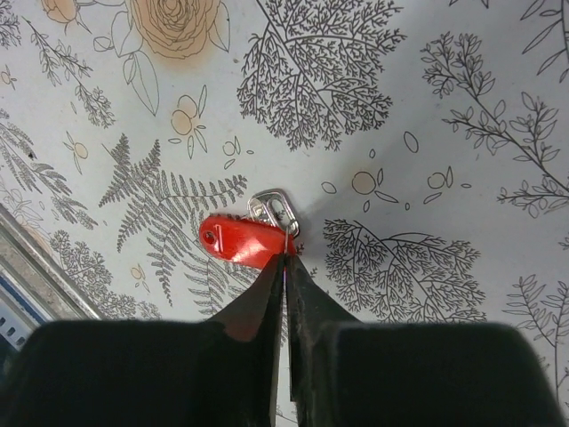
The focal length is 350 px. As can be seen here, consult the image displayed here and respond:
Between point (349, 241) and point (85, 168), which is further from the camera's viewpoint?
point (85, 168)

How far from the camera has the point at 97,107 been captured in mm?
161

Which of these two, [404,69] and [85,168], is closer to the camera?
[404,69]

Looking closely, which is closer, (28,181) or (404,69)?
(404,69)

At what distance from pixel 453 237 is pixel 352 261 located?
0.133 ft

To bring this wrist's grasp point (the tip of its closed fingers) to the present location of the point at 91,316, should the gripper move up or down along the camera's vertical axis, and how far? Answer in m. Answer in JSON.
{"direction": "down", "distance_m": 0.050}

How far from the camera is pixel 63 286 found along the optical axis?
0.770 feet

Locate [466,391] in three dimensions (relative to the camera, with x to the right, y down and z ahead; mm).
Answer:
(16, 15, 30)

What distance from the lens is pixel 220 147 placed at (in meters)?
0.148

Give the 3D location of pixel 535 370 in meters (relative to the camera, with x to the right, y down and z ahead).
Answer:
(0.023, 0.014, 0.032)

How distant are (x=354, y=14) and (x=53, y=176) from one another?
0.583 ft

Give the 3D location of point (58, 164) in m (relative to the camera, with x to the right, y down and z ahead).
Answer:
(-0.125, -0.029, 0.187)

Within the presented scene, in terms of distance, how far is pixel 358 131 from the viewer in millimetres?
125

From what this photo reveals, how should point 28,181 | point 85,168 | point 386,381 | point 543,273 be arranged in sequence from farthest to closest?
point 28,181
point 85,168
point 543,273
point 386,381

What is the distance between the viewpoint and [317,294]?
0.097 metres

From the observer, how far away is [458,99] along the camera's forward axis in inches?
4.33

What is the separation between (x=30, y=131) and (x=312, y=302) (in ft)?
0.606

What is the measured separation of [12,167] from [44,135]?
4.1cm

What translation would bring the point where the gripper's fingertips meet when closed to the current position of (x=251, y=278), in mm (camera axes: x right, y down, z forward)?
(-17, 12, 23)

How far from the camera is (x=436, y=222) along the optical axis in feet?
0.422

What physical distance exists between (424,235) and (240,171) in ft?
0.258

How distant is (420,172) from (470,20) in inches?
1.87

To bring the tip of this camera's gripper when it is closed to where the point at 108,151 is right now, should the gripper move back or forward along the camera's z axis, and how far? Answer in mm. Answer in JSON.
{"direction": "forward", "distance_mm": 21}

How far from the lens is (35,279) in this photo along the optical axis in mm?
244

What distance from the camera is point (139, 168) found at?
0.168 m

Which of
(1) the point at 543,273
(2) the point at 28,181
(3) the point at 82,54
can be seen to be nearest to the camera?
(1) the point at 543,273

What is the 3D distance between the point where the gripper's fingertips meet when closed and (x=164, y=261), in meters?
0.077
